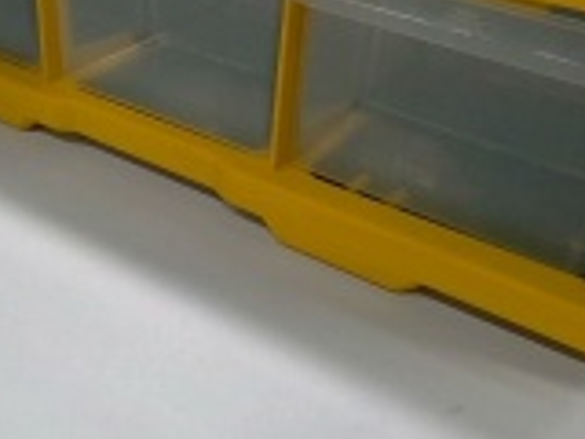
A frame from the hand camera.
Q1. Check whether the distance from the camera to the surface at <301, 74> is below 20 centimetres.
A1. No

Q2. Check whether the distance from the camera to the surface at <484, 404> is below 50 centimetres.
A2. Yes

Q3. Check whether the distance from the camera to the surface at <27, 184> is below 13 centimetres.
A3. No

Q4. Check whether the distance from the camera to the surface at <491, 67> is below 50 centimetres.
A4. Yes

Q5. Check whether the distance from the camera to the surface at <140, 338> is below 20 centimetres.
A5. No

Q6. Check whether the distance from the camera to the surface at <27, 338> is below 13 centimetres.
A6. No

